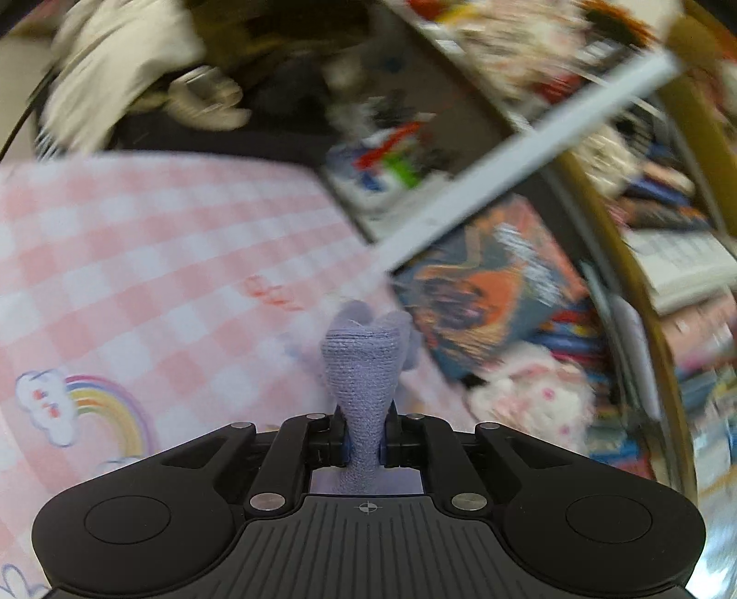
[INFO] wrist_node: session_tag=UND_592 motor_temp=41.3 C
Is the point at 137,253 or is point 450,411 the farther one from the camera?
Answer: Point 450,411
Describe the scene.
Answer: A black gripper is over a pink and white surface, with a piece of pale fabric between its fingers. To the right are tilted-looking wooden shelves crowded with books and other items. The background is blurry and cluttered.
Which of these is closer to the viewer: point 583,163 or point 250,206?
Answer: Point 250,206
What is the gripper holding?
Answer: It is pinching a piece of soft, greyish-lavender knitted fabric.
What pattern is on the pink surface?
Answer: It has a pink and white checked pattern with printed pictures, including a rainbow and a cloud.
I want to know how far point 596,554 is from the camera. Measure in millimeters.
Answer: 38 mm
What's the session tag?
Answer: The session tag is UND_592.
